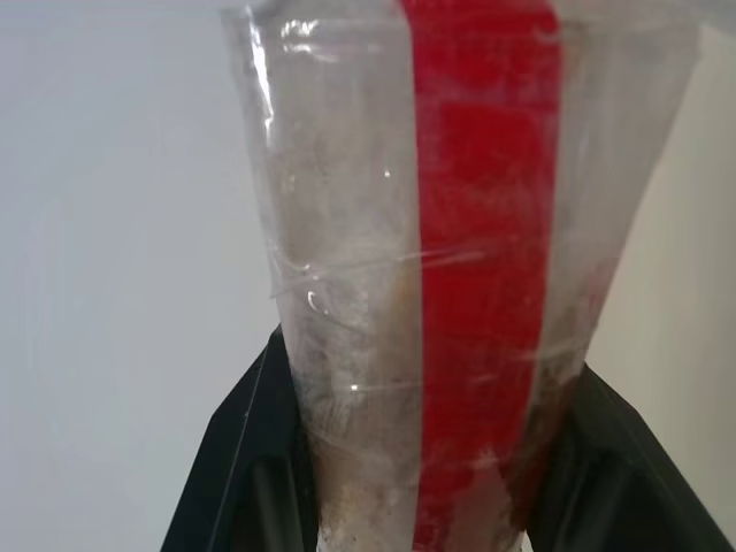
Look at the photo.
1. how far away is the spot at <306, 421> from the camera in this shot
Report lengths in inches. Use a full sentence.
The camera is separated from the spot at <306, 421> by 2.6 in.
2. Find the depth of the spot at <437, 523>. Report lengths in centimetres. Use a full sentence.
From the lens, the spot at <437, 523> is about 6.5 cm away.
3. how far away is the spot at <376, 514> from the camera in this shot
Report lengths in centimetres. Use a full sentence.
The spot at <376, 514> is at a depth of 6.5 cm.
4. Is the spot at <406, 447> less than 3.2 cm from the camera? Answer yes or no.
no
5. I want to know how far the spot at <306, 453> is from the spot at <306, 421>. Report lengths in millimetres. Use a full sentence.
Between the spot at <306, 453> and the spot at <306, 421>, the distance is 5 mm.
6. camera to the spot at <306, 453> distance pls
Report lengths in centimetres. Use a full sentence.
From where the picture was taken, the spot at <306, 453> is about 6.6 cm away.
